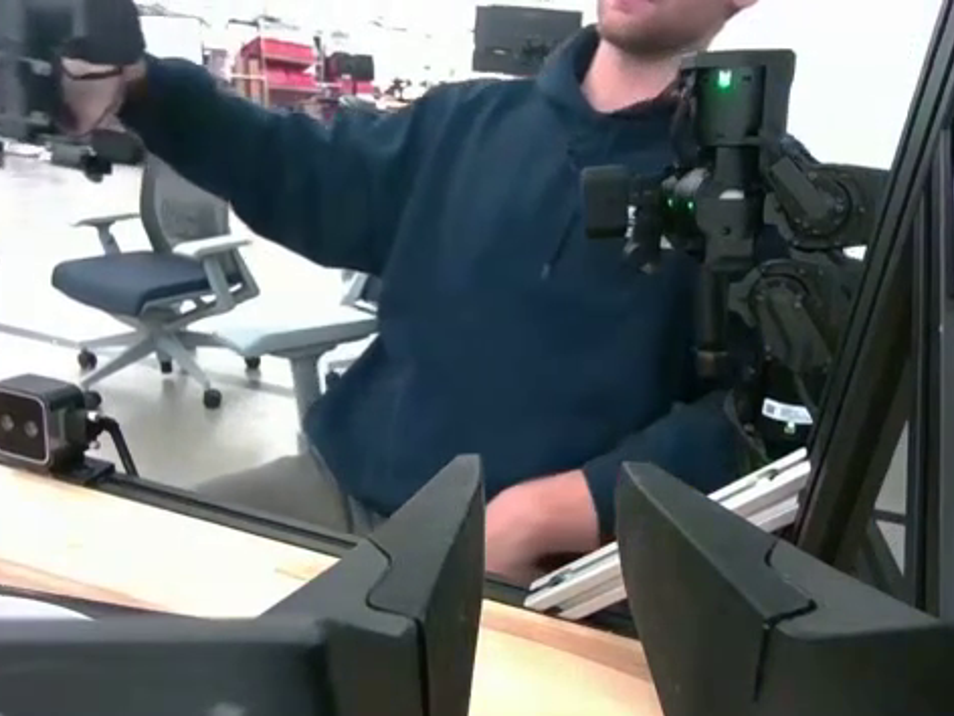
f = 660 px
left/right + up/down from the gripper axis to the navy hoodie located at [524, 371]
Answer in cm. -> 1.4 to the right; 12.7 down
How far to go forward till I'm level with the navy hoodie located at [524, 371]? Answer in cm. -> 40.8
